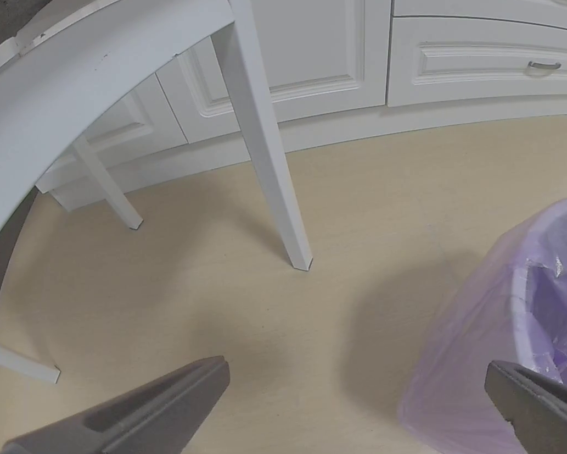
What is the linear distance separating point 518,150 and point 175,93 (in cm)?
72.5

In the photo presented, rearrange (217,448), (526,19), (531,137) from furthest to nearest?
(531,137), (526,19), (217,448)

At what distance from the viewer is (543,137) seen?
0.500m

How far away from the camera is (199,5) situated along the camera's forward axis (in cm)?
14.0

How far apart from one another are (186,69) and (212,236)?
28.8 cm

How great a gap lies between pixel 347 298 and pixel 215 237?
0.258 meters

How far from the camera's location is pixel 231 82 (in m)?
0.210

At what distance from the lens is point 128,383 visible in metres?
0.393

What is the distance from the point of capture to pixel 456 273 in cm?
37.6

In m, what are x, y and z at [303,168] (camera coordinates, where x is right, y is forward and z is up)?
(0.039, 0.581, 0.120)

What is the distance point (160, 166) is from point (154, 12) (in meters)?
0.534

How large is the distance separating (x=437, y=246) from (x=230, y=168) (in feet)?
1.476

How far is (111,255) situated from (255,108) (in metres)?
0.485

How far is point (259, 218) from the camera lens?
0.527 metres

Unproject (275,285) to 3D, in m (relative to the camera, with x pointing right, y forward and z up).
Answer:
(-0.013, 0.439, -0.089)

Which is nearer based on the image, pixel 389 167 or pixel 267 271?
pixel 267 271

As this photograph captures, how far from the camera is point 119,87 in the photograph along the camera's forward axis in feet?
0.369

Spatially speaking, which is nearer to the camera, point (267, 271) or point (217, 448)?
point (217, 448)

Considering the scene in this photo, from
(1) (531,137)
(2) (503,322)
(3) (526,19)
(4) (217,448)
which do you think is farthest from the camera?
(1) (531,137)

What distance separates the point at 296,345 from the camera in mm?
376

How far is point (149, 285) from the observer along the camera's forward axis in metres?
0.491

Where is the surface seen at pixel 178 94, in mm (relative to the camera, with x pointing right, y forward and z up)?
(-192, 475, 226)
